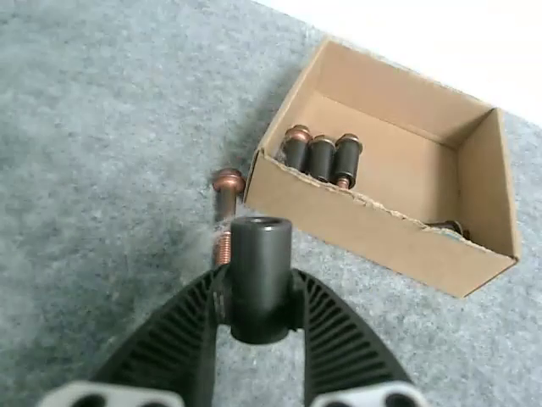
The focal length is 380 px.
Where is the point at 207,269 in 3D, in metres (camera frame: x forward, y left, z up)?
(0.211, 0.040, -0.036)

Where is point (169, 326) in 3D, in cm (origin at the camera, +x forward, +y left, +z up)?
(9.0, 2.6, -2.9)

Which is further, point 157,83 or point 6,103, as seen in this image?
point 157,83

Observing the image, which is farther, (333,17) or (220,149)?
(333,17)

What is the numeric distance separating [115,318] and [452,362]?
180mm

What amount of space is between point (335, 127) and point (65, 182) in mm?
205

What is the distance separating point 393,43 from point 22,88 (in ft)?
1.156

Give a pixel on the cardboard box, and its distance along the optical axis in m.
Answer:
(365,227), 0.221 m

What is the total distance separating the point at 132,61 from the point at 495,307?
1.056 feet

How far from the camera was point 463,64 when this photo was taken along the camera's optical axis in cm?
40.9

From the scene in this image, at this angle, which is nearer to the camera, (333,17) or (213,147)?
(213,147)

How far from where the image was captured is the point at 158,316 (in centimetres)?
9.3

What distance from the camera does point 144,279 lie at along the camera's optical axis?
198mm

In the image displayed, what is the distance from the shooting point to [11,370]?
0.159 meters

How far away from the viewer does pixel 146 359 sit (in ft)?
0.264

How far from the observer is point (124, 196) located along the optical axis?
0.227 meters

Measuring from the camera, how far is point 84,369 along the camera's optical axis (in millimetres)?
166

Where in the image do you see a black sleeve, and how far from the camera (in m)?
(259, 245), 0.106 m

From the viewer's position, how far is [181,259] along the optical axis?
210 mm
